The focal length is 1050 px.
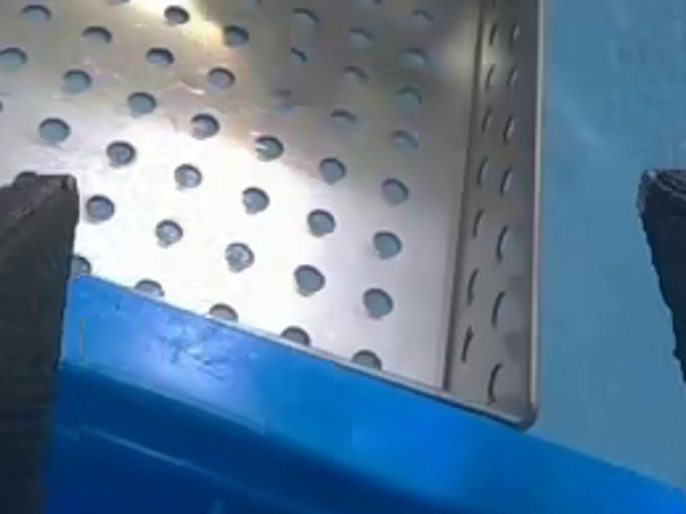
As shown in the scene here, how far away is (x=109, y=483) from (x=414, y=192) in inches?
4.40

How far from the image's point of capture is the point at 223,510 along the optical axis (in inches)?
5.49

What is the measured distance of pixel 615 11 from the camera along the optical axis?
282 millimetres

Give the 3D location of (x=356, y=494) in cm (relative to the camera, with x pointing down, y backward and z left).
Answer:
(2.8, -13.2, -0.1)

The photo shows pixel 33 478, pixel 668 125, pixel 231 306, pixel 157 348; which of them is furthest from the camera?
pixel 668 125

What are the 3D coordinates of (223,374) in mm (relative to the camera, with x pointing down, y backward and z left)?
(14, -129, 15)

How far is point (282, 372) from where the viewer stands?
13.2cm

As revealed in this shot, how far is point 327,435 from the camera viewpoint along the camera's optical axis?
130 millimetres

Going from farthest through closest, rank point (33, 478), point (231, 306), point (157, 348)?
point (231, 306)
point (157, 348)
point (33, 478)

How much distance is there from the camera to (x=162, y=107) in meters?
0.22

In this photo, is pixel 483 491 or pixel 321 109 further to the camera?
pixel 321 109

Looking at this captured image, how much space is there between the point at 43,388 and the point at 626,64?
0.21 meters

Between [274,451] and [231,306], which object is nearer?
[274,451]

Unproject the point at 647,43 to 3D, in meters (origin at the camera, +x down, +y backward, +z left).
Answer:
(-0.057, -0.277, -0.080)

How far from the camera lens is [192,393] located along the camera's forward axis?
127mm

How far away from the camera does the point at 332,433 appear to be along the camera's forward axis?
130mm

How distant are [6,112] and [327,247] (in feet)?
0.24

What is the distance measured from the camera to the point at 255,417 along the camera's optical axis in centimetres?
12.8

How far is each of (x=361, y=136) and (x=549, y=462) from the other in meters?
0.11

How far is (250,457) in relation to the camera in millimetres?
130

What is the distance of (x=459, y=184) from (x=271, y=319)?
0.06 meters

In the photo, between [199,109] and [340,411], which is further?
[199,109]

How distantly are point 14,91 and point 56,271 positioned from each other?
125 millimetres
